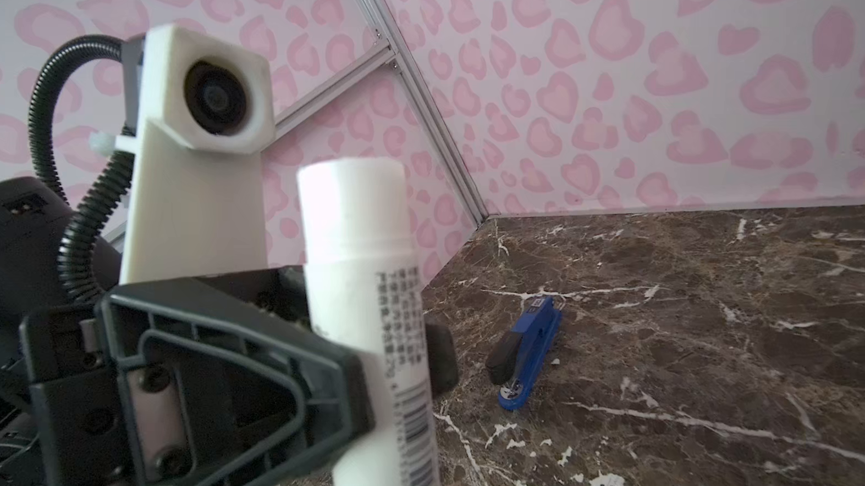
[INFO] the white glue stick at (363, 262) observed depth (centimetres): 7.4
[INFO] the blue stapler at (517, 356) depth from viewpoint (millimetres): 438
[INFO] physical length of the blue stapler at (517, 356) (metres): 0.139
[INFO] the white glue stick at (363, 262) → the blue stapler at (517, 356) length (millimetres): 392
